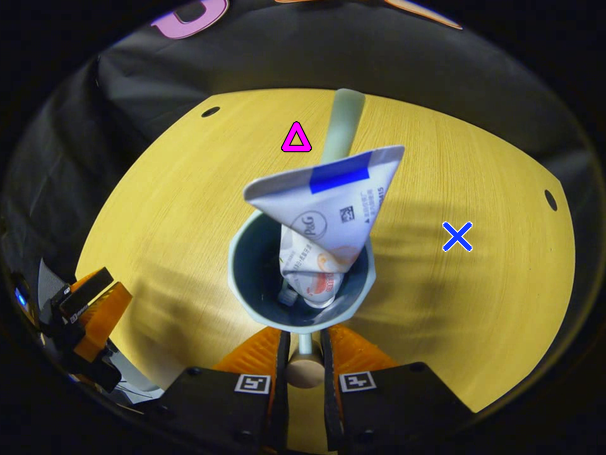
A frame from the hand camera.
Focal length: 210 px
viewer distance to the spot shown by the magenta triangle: 0.29m
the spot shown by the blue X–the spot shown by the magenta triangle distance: 0.28m
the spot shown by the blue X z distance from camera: 0.19m
